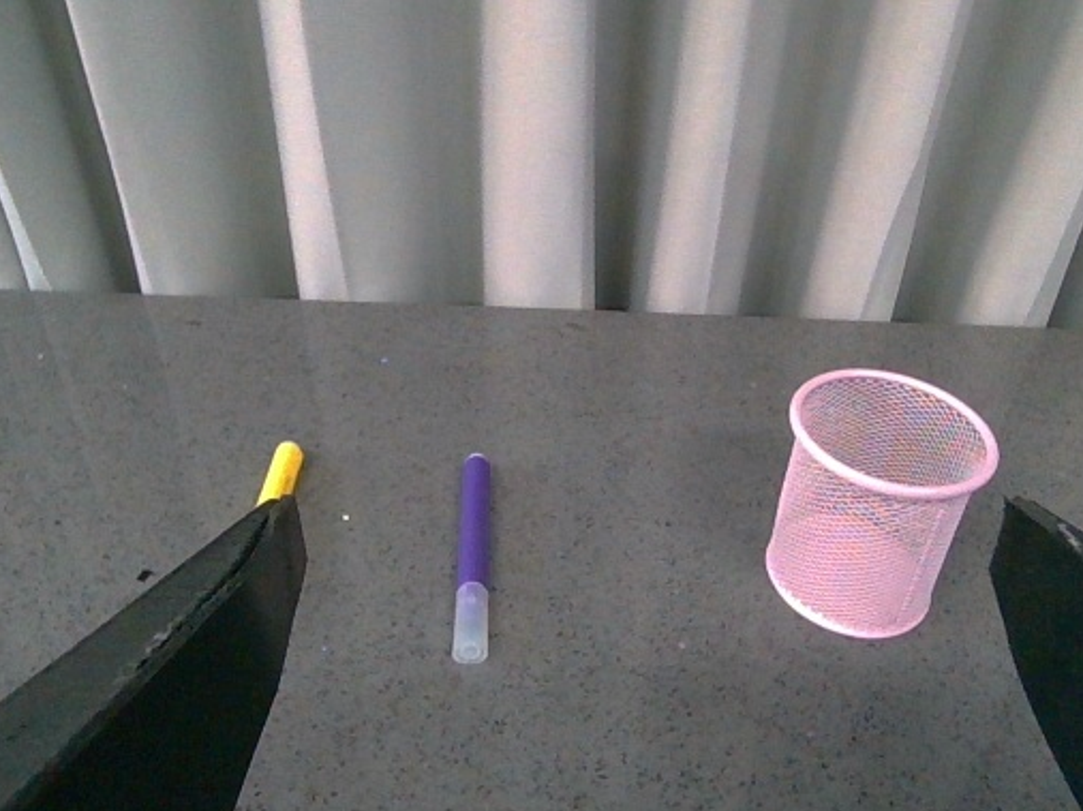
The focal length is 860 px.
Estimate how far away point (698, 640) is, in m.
0.40
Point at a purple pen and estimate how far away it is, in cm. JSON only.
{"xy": [471, 557], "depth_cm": 42.5}
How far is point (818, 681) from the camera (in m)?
0.38
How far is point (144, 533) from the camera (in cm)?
44.0
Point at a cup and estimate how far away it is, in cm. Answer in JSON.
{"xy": [882, 501], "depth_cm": 35.1}
